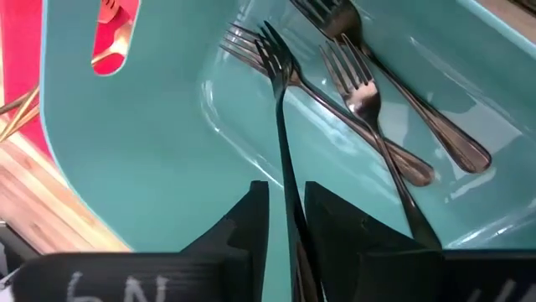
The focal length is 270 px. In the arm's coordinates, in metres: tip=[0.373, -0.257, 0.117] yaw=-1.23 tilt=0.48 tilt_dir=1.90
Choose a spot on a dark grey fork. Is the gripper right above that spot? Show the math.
Dark grey fork: pixel (353, 78)
Where the gripper would land: (349, 128)
Offset right in the picture ≈ -0.001 m
Offset up in the picture ≈ 0.036 m
Picture right, in the arm's axes = (cos(yaw), sin(yaw)) = (cos(-1.23), sin(-1.23)) = (0.334, -0.942)
Picture up, in the arm's axes = (-sin(yaw), cos(yaw)) = (0.942, 0.334)
Move = offset right · picture right + offset up · picture up = -0.001 · (0.334, -0.942) + 0.036 · (0.942, 0.334) = (0.034, 0.013) m
Goal = tip + move = (0.373, -0.257) + (0.034, 0.013) = (0.407, -0.244) m
Distance to move = √(0.034² + 0.013²) = 0.036 m
Lined up (within 0.02 m)? 0.036 ≥ 0.02, so no
